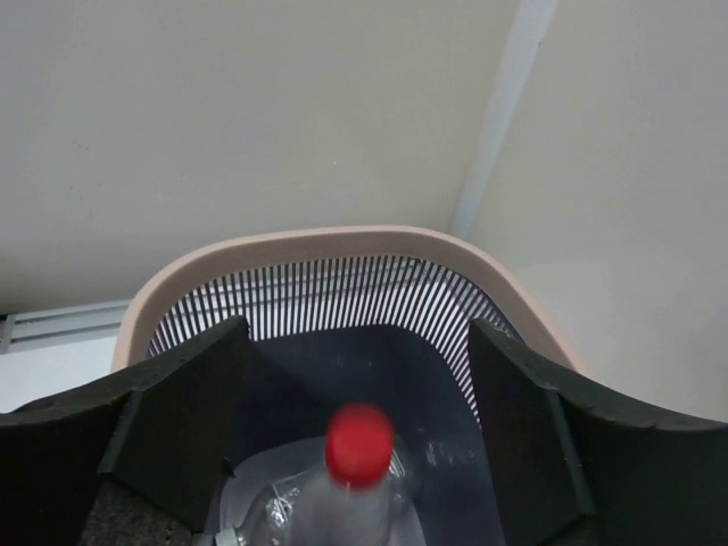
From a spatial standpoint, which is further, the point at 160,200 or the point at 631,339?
the point at 160,200

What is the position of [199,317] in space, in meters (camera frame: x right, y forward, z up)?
(-0.117, 0.297, -0.032)

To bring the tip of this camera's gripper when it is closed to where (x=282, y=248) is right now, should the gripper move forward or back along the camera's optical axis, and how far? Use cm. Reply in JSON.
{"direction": "forward", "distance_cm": 15.8}

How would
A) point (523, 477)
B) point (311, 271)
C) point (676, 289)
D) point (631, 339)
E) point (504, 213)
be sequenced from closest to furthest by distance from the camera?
point (523, 477)
point (311, 271)
point (676, 289)
point (631, 339)
point (504, 213)

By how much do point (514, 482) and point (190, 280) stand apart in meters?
0.23

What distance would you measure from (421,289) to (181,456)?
0.27m

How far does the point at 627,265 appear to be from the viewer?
473 millimetres

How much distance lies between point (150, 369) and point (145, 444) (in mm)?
18

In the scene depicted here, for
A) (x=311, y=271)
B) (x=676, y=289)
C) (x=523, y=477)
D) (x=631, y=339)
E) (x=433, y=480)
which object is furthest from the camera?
(x=631, y=339)

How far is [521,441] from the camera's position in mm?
97

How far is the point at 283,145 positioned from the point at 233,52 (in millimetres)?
123

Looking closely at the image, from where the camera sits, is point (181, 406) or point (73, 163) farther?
point (73, 163)

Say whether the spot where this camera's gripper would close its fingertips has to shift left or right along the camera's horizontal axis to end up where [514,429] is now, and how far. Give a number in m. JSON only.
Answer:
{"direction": "right", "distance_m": 0.038}

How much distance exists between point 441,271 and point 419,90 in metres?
0.33

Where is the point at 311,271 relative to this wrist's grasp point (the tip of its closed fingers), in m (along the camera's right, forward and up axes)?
(-0.041, 0.182, 0.018)

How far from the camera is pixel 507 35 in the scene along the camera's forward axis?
556mm

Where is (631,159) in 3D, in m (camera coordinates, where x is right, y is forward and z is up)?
(0.262, 0.450, 0.112)

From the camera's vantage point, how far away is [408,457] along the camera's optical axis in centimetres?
39.8

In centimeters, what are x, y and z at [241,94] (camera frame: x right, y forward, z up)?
(-14.9, 49.8, 19.6)

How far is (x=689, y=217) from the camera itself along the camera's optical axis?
0.40 metres

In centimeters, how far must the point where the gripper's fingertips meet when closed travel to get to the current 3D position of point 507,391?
5.8

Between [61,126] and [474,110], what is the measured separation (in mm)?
498

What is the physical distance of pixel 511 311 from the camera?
0.29 metres

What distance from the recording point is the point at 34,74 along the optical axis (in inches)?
16.52

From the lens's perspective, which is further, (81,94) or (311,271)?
(81,94)

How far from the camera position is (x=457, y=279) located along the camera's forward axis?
33.0 cm

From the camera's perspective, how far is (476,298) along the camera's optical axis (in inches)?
12.66
